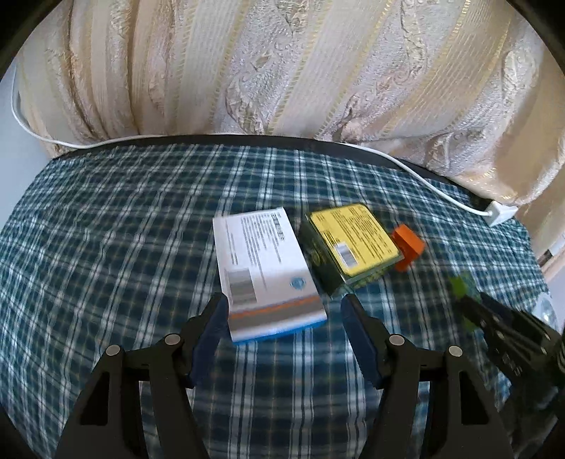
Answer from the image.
Of the point at 461,225 and the point at 97,226, the camera is closer to the point at 97,226.
Judging by eye, the point at 279,325 is 128 mm from the camera.
The point at 381,110 appears at a camera distance of 254 mm.
In this image, the depth of the point at 388,93 is roughly 229 mm.
Comparing the point at 102,253 with the point at 436,202, the object at greater depth is the point at 436,202.
